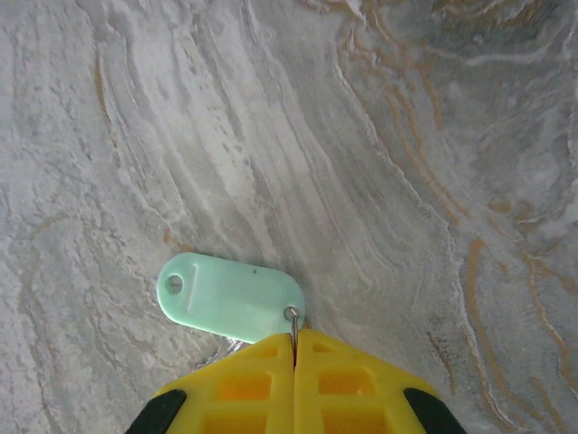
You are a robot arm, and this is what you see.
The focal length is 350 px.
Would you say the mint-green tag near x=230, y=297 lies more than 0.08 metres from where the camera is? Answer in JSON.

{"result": true}

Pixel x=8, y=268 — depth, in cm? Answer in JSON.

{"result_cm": 12.5}

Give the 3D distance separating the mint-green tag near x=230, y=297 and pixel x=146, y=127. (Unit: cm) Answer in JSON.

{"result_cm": 6.2}

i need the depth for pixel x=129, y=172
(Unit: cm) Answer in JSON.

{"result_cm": 11.7}

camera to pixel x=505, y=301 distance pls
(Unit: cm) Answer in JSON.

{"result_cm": 9.6}

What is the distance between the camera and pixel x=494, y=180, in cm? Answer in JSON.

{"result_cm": 9.6}

